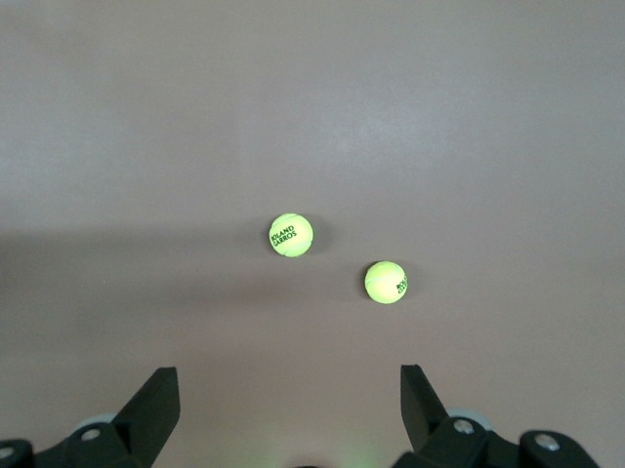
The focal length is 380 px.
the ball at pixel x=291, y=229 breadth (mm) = 68
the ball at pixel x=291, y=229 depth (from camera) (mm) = 586
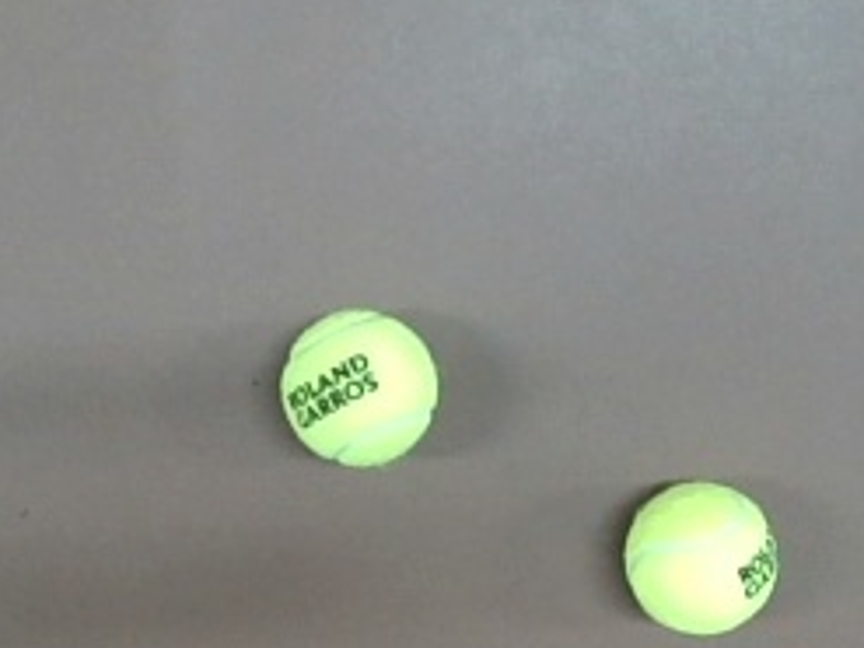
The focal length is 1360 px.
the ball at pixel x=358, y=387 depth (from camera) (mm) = 585
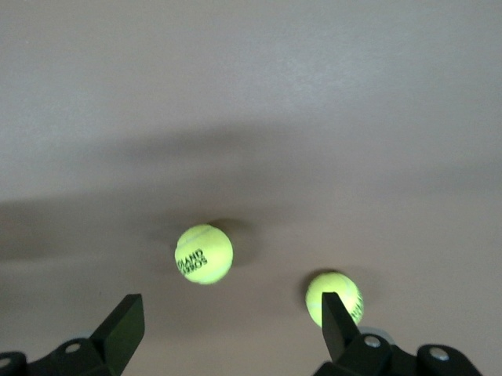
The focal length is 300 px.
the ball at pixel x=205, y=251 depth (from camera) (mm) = 349
